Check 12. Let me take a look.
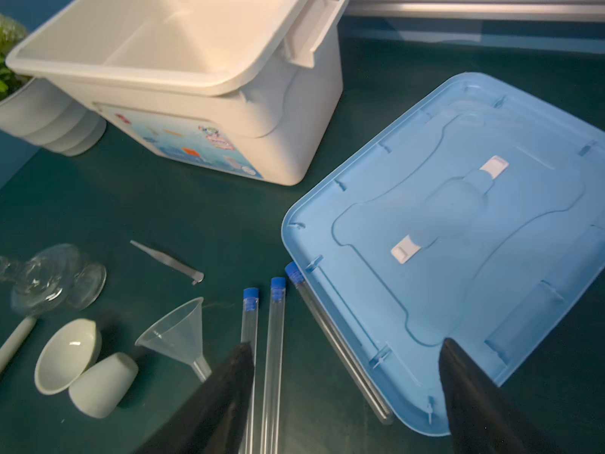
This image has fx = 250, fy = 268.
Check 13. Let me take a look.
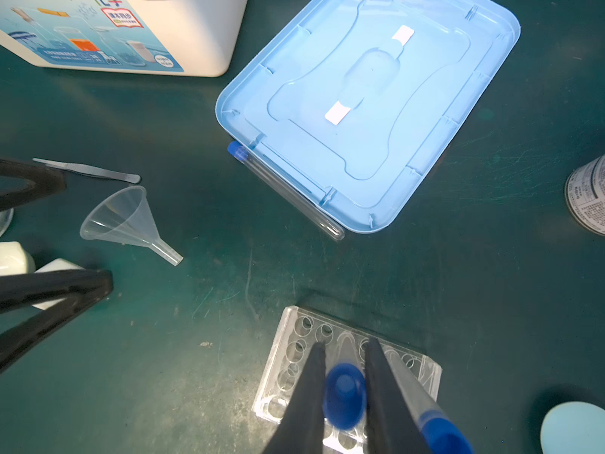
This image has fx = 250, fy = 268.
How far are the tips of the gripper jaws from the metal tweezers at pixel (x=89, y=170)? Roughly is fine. 36 centimetres
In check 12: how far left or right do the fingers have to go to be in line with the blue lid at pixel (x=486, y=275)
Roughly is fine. Right 14 centimetres
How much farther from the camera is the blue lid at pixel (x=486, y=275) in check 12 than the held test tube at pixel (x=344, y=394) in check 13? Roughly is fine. 16 centimetres
